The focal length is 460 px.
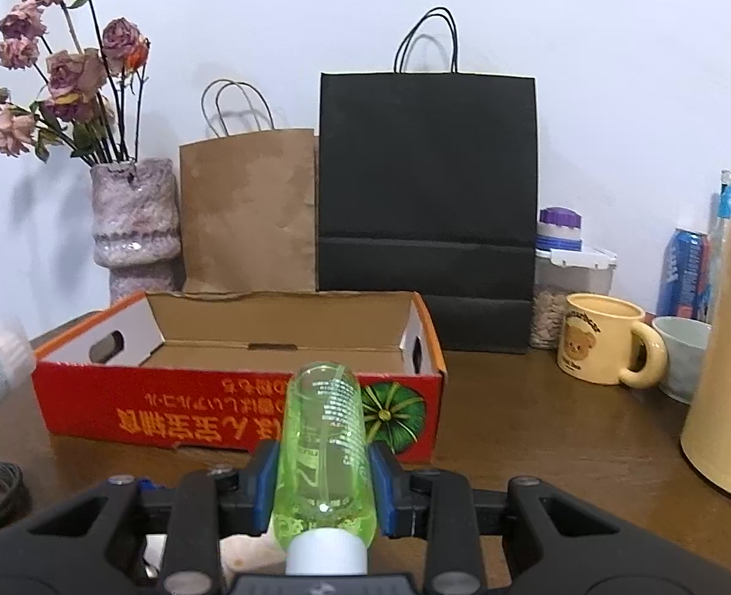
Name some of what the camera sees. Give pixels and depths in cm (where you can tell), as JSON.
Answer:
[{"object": "clear green plastic bottle", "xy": [323, 446]}, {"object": "open orange cardboard box", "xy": [238, 384], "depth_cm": 28.6}]

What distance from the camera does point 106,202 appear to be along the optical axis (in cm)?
53.2

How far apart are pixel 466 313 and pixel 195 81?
1.678ft

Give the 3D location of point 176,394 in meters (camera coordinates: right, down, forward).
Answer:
(-0.129, 0.065, 0.289)

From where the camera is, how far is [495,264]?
50.1 cm

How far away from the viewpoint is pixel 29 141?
0.46m

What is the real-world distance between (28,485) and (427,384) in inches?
11.53

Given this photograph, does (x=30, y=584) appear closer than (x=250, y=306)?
Yes

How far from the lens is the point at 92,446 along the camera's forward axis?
297mm

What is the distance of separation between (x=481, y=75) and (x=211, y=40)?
1.314 ft

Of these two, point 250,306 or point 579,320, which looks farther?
point 250,306

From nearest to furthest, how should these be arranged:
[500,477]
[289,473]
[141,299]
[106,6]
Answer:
1. [289,473]
2. [500,477]
3. [141,299]
4. [106,6]

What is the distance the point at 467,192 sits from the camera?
0.49m

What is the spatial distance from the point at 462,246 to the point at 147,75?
549 millimetres

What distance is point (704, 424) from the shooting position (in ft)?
0.89

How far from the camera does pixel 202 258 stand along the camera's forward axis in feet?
1.99

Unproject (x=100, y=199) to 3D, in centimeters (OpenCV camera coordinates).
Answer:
(-35.3, -14.1, 53.3)

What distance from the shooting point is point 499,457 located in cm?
31.2
